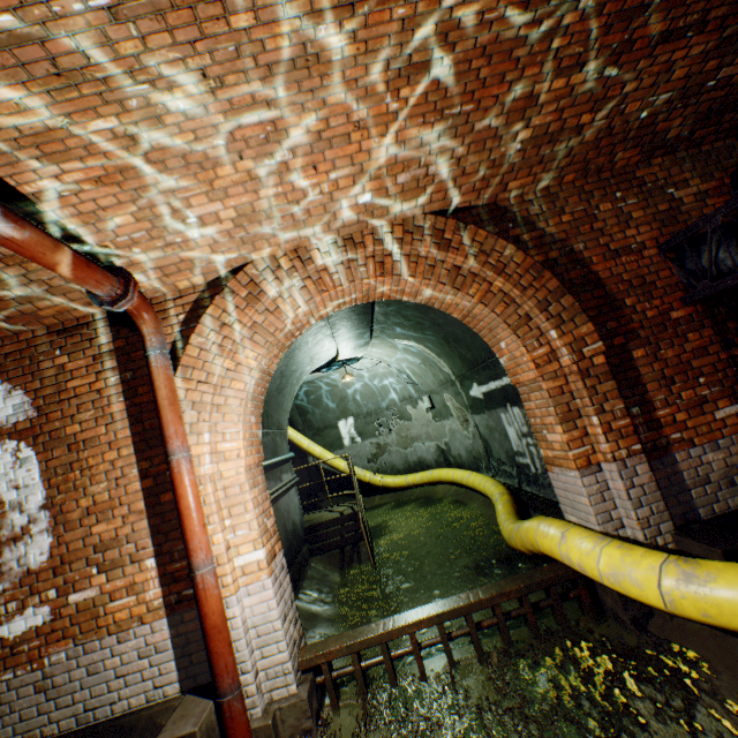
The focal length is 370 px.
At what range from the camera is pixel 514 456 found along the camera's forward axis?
23.4 ft

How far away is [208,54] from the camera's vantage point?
83.7 inches

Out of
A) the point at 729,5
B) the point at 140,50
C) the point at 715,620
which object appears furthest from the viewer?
the point at 729,5

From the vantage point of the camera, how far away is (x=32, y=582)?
11.4ft

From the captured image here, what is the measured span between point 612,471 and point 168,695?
4.62 metres

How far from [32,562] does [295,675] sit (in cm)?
271

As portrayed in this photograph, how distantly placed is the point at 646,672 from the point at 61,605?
16.8 ft

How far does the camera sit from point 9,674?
11.0 ft

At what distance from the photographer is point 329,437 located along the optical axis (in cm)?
1354

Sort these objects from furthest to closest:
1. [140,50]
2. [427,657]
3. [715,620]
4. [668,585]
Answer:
[427,657] > [668,585] > [715,620] > [140,50]

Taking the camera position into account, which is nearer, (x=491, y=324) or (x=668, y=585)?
(x=668, y=585)

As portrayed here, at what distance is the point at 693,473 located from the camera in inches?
144

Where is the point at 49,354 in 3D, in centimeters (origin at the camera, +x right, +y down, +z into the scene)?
(-332, -15, 382)

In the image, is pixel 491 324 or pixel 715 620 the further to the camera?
pixel 491 324

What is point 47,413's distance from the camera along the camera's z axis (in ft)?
12.2

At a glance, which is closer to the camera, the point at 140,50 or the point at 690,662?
the point at 140,50

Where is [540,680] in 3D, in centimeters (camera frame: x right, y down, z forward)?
(159, 290, 343)

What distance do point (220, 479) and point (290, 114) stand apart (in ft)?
10.6

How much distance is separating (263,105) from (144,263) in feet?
6.22

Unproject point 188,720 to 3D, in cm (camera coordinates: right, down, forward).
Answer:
(-141, 275, 289)

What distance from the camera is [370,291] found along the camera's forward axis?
4.34 metres

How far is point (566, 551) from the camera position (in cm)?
354

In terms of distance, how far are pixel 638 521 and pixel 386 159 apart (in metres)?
4.07
